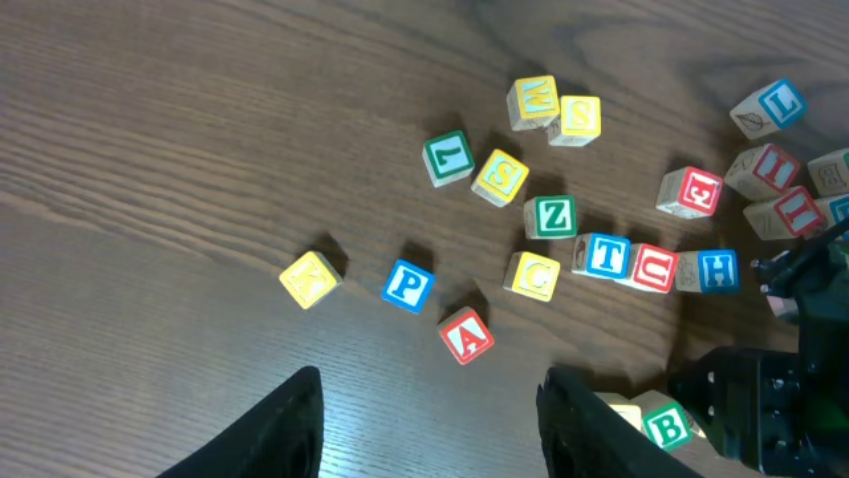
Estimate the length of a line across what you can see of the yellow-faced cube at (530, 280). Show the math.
Physical size ≈ 3.0 cm
Opposite edges: (526, 294), (538, 255)
Size in pixels = √((538 − 526)² + (294 − 255)²) = 41 px
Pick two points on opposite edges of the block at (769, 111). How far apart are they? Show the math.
Physical size ≈ 3.4 cm
Opposite edges: (758, 90), (778, 129)
Size in pixels = √((778 − 758)² + (129 − 90)²) = 44 px
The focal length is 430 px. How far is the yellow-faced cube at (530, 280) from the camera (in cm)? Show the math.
Depth = focal length × physical size ÷ size in pixels = 430 × 3.0 ÷ 41 = 31.5 cm
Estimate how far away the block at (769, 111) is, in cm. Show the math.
Depth = focal length × physical size ÷ size in pixels = 430 × 3.4 ÷ 44 = 33.2 cm
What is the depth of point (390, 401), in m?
0.330
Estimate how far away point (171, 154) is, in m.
0.334
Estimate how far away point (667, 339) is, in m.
0.343
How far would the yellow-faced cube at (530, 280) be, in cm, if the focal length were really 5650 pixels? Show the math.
Depth = focal length × physical size ÷ size in pixels = 5650 × 3.0 ÷ 41 = 413.4 cm
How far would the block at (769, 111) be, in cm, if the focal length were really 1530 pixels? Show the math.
Depth = focal length × physical size ÷ size in pixels = 1530 × 3.4 ÷ 44 = 118.2 cm
